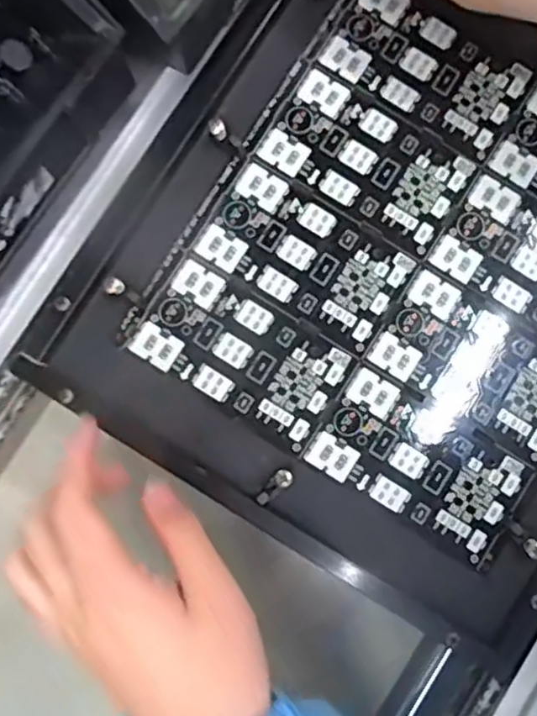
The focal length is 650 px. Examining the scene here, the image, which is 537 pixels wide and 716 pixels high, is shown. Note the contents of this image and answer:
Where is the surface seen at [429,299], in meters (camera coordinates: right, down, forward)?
(0.079, -0.028, 0.312)

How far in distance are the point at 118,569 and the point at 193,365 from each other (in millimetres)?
111

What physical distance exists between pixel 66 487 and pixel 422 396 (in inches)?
6.30

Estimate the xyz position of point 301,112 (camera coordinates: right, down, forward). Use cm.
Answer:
(1.8, -12.1, 33.2)

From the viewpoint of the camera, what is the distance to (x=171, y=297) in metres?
0.327

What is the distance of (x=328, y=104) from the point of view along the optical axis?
33.0 centimetres

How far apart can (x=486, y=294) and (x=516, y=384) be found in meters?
0.046

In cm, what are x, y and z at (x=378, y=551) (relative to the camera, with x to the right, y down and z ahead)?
(5.2, 9.2, 29.9)

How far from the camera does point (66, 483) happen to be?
0.255 meters

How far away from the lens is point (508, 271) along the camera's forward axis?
0.309m

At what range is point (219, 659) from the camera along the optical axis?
236mm

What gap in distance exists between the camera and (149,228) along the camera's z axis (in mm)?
334

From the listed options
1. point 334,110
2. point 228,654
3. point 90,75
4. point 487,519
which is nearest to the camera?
point 228,654

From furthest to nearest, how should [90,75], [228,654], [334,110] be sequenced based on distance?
[334,110], [90,75], [228,654]

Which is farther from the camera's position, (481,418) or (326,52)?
(326,52)

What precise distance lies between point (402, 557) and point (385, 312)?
0.118m

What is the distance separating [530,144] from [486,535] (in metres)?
0.194

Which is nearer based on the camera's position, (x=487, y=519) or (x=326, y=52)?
(x=487, y=519)

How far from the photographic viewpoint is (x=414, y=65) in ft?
1.076

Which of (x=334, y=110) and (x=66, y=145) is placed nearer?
(x=66, y=145)

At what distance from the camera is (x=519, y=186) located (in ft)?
1.030

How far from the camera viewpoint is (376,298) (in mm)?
314

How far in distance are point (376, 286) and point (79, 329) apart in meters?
0.143
